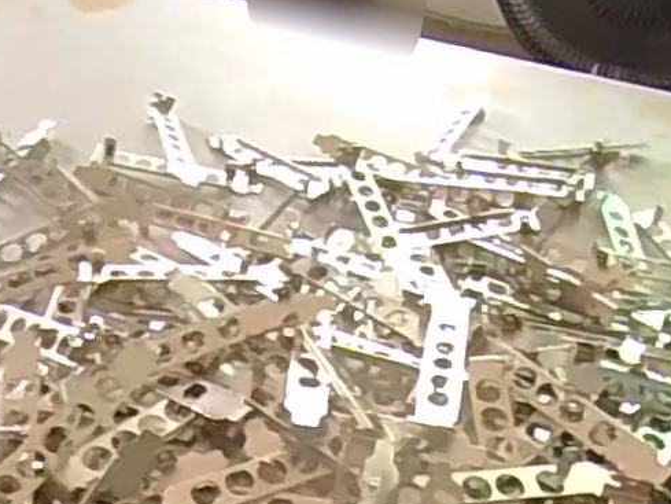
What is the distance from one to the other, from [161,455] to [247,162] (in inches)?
11.76

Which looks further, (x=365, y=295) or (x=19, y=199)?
(x=19, y=199)

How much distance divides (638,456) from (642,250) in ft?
0.713

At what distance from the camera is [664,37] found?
1.066m

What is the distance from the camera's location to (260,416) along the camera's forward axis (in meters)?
0.415

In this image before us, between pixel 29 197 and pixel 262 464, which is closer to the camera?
pixel 262 464

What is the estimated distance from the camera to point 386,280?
52.1cm

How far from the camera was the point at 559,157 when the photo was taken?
68.1 centimetres

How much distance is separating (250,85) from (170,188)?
0.168 m

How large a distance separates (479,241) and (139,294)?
0.703ft

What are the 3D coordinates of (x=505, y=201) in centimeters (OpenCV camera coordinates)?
(11.9, -3.6, 63.1)

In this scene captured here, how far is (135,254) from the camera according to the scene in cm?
54.6

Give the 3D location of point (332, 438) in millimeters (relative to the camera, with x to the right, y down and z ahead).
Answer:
(-1, 85, 410)

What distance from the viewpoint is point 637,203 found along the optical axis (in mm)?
643

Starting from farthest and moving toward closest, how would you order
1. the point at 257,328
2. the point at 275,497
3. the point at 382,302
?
the point at 382,302
the point at 257,328
the point at 275,497

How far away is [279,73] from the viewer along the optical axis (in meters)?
0.760

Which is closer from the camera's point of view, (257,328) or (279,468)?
(279,468)

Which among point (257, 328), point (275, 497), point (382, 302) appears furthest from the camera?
point (382, 302)

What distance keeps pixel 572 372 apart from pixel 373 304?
4.55 inches

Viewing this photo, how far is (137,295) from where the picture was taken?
20.73 inches

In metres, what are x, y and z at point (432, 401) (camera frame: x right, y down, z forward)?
(0.045, 0.070, 0.423)

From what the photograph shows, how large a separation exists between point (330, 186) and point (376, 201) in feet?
0.134

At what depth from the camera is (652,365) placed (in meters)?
0.481
